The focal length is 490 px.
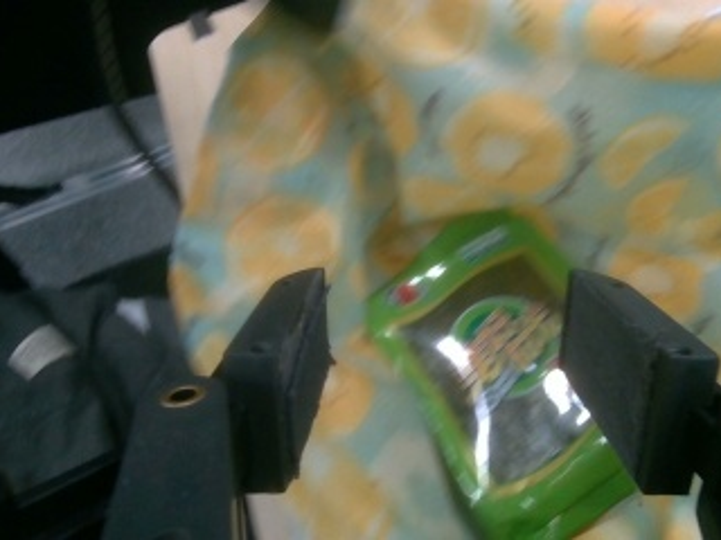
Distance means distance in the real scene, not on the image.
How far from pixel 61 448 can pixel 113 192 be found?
1170mm

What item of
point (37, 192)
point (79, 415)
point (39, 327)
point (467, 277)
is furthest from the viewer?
point (37, 192)

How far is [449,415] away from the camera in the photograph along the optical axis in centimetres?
21.4

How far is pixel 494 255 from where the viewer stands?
0.251 meters

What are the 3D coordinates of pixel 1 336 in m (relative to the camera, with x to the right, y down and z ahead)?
(-0.238, 0.044, 0.343)

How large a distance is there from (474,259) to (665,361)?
187 millimetres

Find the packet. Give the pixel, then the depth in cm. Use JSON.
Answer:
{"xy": [487, 361], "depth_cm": 22.3}

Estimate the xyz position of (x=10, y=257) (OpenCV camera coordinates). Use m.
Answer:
(-0.341, -0.012, 0.505)

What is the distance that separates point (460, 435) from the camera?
209 millimetres

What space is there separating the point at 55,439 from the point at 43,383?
3.9 cm

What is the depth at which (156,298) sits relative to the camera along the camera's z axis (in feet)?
1.259

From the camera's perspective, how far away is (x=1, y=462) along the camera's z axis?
0.281 m

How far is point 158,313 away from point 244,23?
0.286 metres

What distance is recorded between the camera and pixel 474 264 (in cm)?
25.1

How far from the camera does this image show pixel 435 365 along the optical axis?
22.8 cm

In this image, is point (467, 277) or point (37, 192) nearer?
point (467, 277)

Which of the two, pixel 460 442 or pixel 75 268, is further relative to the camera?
pixel 75 268

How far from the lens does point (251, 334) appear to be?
76 mm
